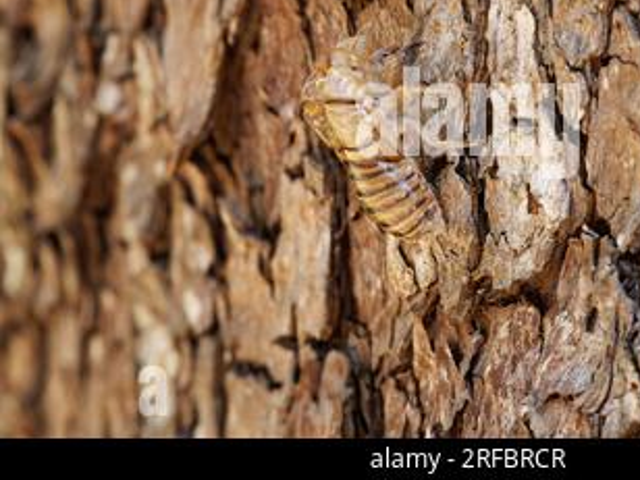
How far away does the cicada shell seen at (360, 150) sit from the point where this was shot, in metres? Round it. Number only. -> 0.26
